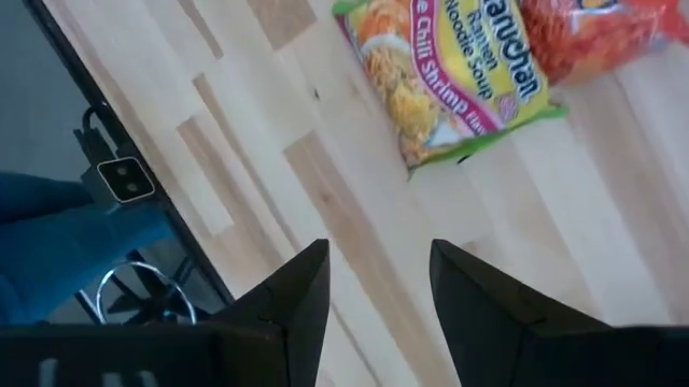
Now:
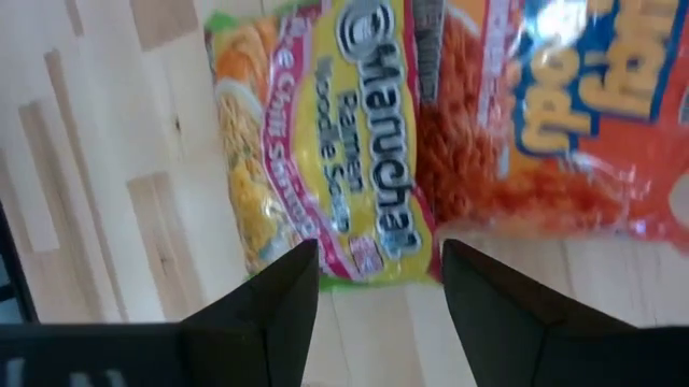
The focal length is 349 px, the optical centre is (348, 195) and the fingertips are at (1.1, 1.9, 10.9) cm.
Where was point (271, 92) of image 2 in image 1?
[413, 32]
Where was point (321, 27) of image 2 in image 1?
out of view
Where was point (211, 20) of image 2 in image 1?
[335, 8]
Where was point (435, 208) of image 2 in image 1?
[540, 63]
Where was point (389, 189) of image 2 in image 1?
[516, 57]
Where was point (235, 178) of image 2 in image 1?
[395, 100]
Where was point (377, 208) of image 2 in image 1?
[510, 72]
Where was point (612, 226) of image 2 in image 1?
[650, 35]
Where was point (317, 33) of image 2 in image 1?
out of view
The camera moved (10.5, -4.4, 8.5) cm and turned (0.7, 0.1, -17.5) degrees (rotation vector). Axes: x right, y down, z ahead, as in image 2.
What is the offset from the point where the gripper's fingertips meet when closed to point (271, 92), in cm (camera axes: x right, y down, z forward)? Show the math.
Same point in image 1: (413, 32)
Lens distortion: small
Without the rotation = (413, 32) rotated by (-0.7, -0.1, 17.5) degrees = (457, 64)
Disparity in x = 457 - 271 = 186 px
Pixels from centre = 457 - 348 = 109 px
Depth = (focal length * move right - pixels from centre * move ahead) / disparity = (349 * 10.5 - 109 * 8.5) / 186 = (3664.5 - 926.5) / 186 = 2738 / 186 = 14.7 cm
Right of the camera = (x - centre x) * depth / focal length = (271 - 348) * 14.7 / 349 = -3.2 cm
Down from the camera = (y - centre y) * depth / focal length = (92 - 195) * 14.7 / 349 = -4.3 cm
From the fingertips = (right, down, depth) - fingertips = (-3.2, -4.3, 14.7) - (1.1, 1.9, 10.9) = (-4.3, -6.2, 3.8) cm
Between the fingers? no
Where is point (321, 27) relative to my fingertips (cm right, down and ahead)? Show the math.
Same point in image 1: out of view, so can't triangulate
Depth by eye: about 12.9 cm
Right of the camera = (x - centre x) * depth / focal length = (321 - 348) * 12.9 / 349 = -1.0 cm
Down from the camera = (y - centre y) * depth / focal length = (27 - 195) * 12.9 / 349 = -6.2 cm
From the fingertips = (right, down, depth) - fingertips = (-1.0, -6.2, 12.9) - (1.1, 1.9, 10.9) = (-2.1, -8.1, 2.0) cm
Between the fingers? no
